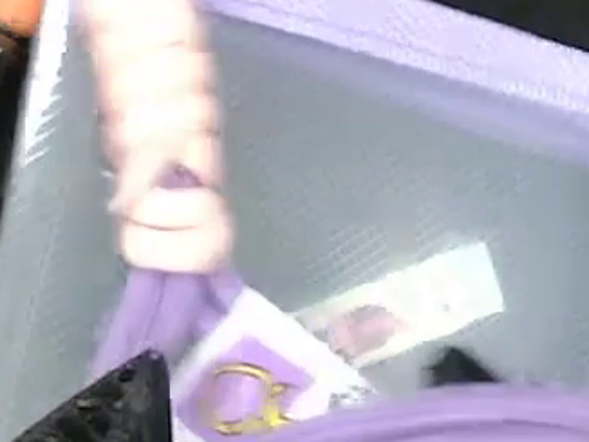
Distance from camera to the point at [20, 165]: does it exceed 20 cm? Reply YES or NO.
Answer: NO
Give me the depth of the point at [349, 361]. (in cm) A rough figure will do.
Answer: Looks like 17 cm.
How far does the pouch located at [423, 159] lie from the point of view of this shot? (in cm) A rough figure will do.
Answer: Around 17 cm.
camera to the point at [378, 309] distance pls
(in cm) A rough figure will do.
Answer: It's about 17 cm away.
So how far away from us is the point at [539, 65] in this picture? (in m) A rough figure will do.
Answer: It's about 0.17 m away.
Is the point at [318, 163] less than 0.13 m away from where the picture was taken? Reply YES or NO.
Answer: NO
